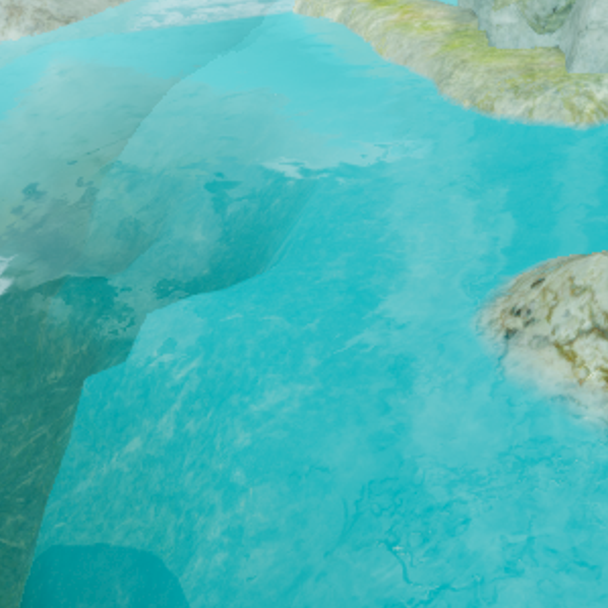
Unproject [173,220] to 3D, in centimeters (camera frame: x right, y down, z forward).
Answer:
(-367, -224, 1896)

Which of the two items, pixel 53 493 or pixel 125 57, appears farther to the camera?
pixel 125 57

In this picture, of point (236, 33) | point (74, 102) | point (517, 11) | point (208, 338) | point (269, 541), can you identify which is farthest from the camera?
point (236, 33)

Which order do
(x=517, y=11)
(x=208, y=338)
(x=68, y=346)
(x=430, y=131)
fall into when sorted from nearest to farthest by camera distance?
1. (x=208, y=338)
2. (x=430, y=131)
3. (x=517, y=11)
4. (x=68, y=346)

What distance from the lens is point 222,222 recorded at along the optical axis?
1767 centimetres

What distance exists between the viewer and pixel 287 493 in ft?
24.2

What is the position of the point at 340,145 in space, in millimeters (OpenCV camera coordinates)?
(874, -3609, 15972)

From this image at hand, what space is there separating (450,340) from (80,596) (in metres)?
6.22

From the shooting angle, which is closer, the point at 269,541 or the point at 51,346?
the point at 269,541

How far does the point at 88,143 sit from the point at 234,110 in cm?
1171

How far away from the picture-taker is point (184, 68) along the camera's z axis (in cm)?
3416

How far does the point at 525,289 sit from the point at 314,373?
2.87 metres

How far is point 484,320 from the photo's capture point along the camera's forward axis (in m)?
8.24

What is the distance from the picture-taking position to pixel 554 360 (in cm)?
724

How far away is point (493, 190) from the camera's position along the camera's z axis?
1203cm

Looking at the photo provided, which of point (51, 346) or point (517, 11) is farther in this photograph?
point (51, 346)

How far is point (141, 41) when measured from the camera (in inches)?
1367

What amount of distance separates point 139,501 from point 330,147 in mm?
10031

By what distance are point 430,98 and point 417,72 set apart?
179cm

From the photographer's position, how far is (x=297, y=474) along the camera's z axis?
7.45 m

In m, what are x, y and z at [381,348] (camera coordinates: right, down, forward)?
(1.05, 0.64, 8.77)

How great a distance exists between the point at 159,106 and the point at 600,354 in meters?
20.9

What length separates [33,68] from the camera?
32.1m
